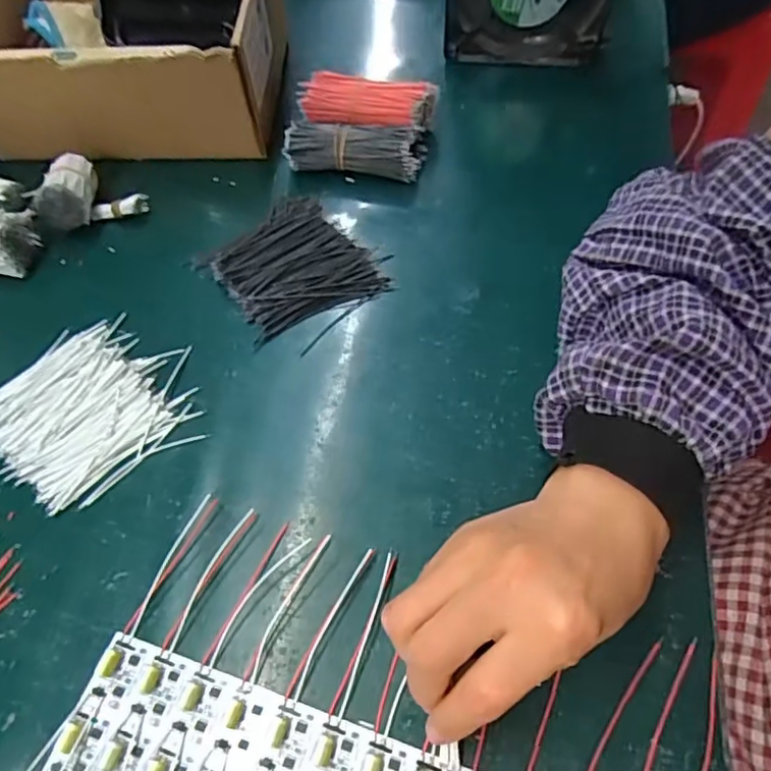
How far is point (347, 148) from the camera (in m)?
0.422
